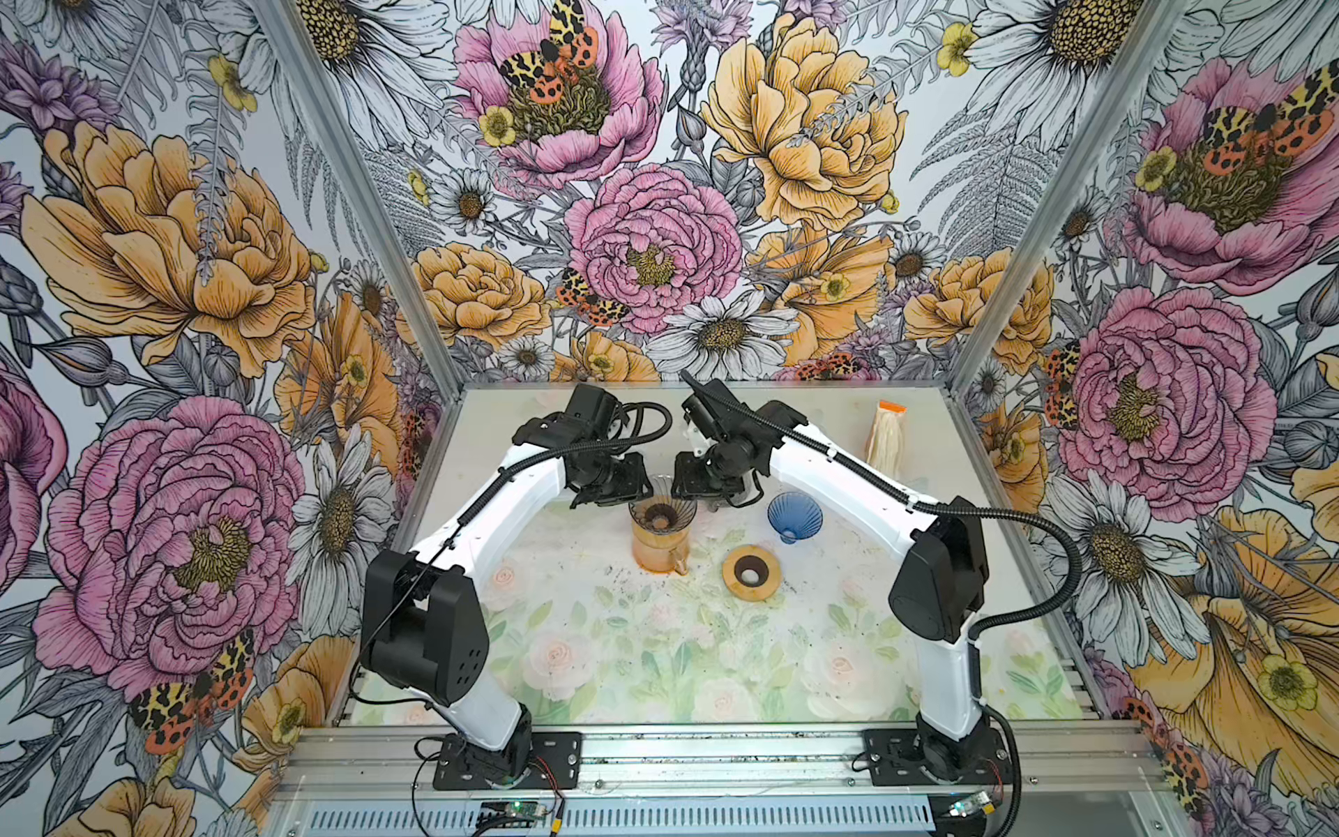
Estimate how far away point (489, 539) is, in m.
0.496
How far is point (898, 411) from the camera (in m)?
1.026
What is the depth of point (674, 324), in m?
1.154
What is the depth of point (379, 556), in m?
0.460
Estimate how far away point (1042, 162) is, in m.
0.896
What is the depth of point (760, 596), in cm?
89.2
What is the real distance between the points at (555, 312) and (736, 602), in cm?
69.2
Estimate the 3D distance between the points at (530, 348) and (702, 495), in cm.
64.6
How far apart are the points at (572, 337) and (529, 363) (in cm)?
13.3
